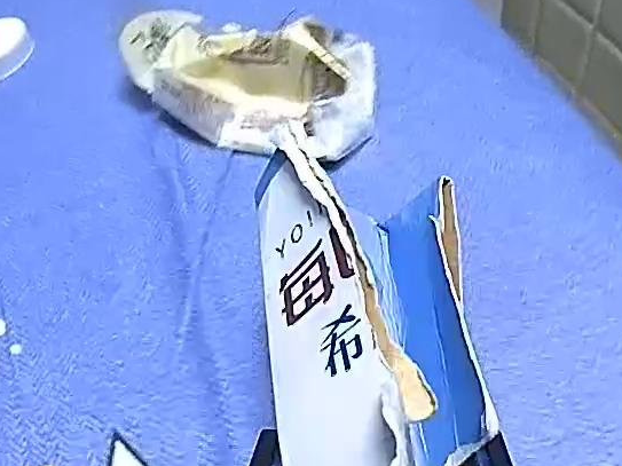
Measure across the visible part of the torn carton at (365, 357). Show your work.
Physical size ~ 3.2 cm
Edges: (272, 368), (471, 345)
Size in pixels = sqrt((471 - 272)**2 + (368 - 345)**2) = 200 px
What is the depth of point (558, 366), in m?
0.18
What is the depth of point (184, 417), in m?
0.17
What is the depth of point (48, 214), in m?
0.22
